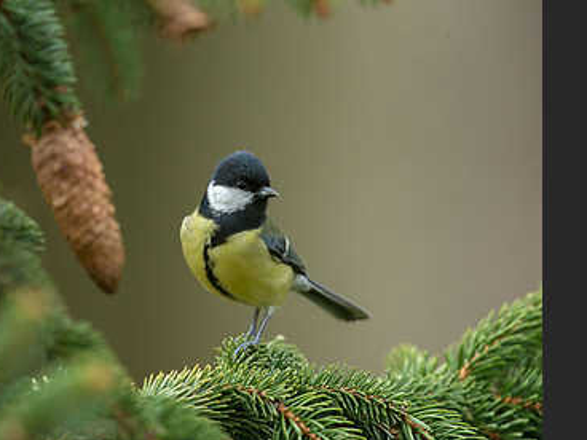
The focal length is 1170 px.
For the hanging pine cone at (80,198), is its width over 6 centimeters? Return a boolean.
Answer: false
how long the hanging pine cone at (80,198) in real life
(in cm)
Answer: Maybe 10.0 centimeters.
